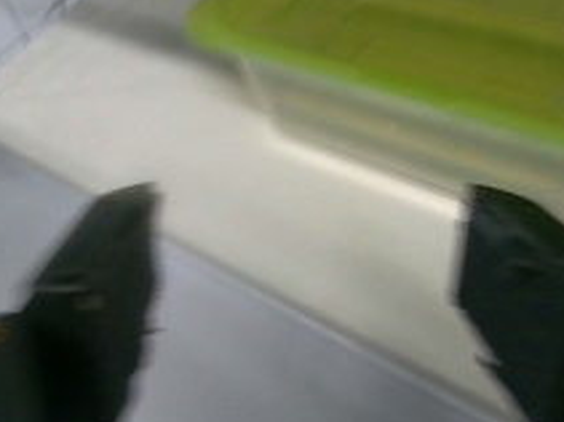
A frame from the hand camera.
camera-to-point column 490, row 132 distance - 5.8 inches
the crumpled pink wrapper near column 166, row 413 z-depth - not found
